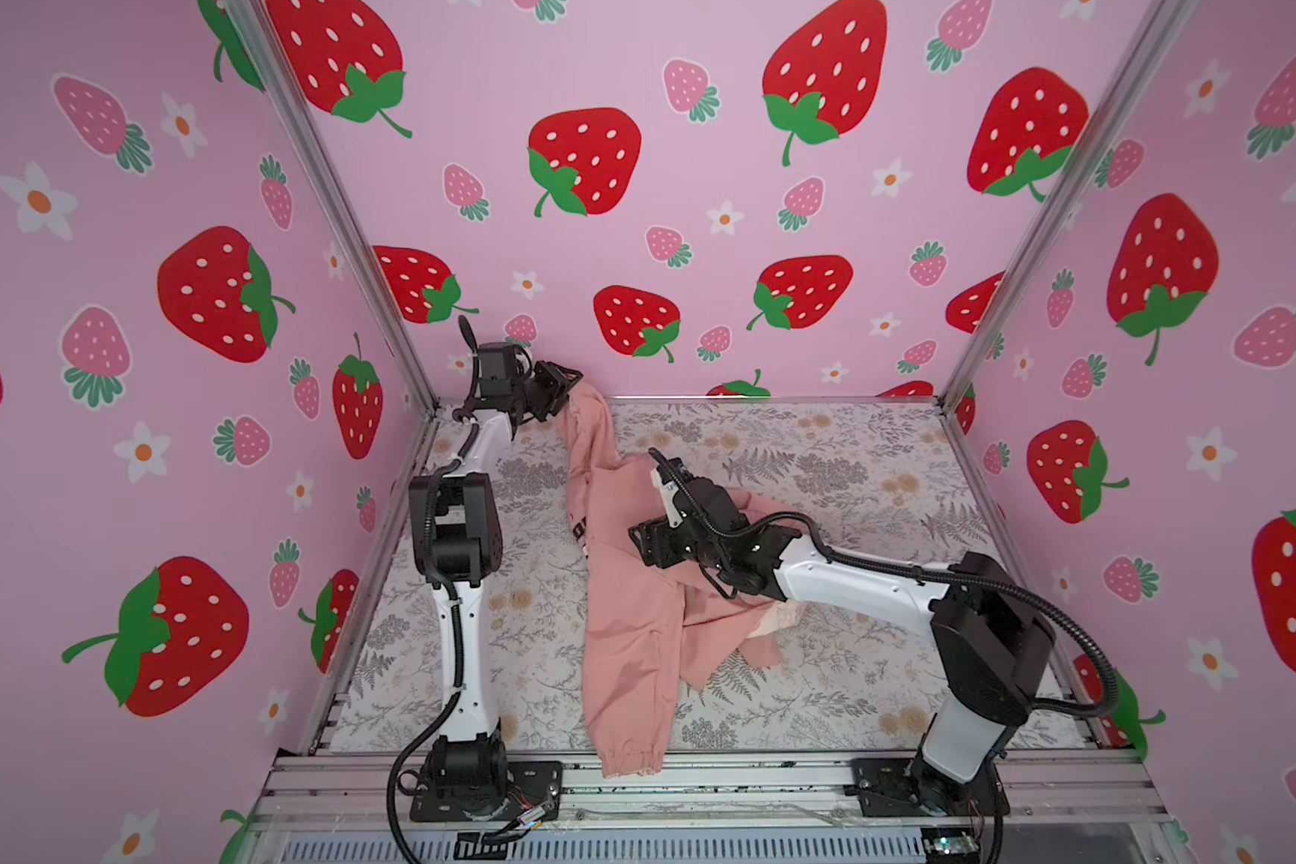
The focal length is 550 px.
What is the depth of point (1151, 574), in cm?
75.3
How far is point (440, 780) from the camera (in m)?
0.658
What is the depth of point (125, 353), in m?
0.567
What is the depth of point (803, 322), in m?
1.113
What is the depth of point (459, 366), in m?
1.207
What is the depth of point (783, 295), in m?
1.075
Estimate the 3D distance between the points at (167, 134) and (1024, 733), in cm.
135.2
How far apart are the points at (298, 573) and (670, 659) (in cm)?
58.3
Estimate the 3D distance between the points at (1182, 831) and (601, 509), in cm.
93.1
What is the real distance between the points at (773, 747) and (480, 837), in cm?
41.8
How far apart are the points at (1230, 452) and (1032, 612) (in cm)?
40.4
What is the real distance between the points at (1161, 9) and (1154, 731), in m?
0.973
